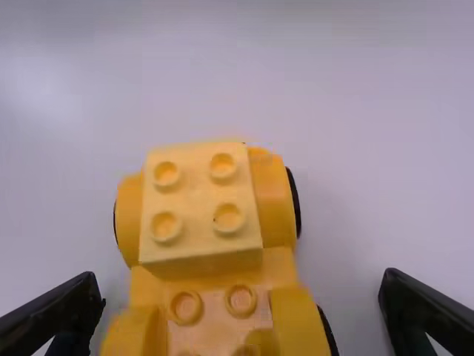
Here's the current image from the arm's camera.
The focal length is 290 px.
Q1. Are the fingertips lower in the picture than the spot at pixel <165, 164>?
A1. Yes.

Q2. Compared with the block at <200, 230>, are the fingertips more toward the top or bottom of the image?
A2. Bottom.

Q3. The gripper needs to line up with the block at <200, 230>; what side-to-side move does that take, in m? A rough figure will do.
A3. Left: 0.01m.

